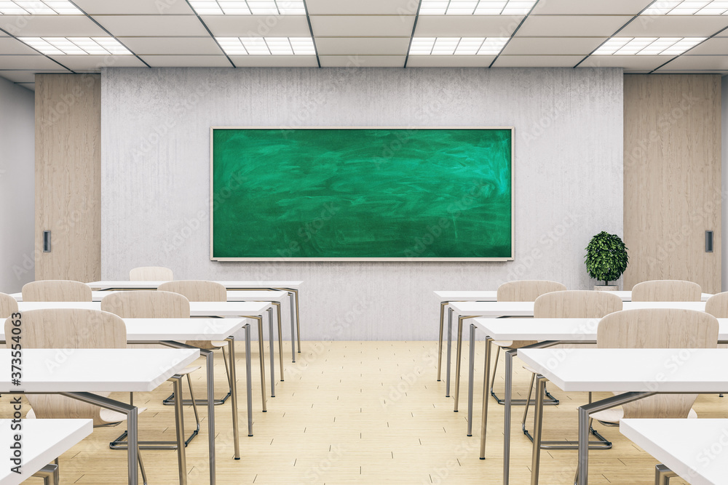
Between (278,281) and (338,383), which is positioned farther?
(278,281)

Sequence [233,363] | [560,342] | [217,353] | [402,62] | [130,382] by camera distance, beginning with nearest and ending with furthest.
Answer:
[130,382], [560,342], [233,363], [217,353], [402,62]

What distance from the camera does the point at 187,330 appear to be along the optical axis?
6.68 ft

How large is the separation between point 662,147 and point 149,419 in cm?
569

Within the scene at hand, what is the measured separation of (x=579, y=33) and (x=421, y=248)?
2450mm

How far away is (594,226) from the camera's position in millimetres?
5383

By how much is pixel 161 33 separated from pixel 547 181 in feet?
13.0

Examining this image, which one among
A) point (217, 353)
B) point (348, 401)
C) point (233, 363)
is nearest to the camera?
point (233, 363)

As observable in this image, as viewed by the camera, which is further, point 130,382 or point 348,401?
point 348,401

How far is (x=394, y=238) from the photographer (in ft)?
17.6

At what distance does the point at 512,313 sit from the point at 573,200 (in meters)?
3.16

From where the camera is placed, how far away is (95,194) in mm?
5754

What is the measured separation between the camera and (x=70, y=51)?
498 cm

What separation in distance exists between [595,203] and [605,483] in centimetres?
381

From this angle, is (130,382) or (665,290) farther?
(665,290)

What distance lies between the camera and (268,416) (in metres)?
3.00

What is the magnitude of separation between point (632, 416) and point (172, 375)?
1506 millimetres

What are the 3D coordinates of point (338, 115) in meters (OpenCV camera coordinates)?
(-0.26, -1.32, 5.39)

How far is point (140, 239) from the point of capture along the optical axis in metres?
5.37

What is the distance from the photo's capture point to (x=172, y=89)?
5.37m

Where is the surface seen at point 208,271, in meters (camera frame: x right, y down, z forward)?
(-1.62, 0.30, 5.38)

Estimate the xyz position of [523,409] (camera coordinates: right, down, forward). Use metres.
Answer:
(0.97, 1.02, 3.14)

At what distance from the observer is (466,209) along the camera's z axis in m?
5.36
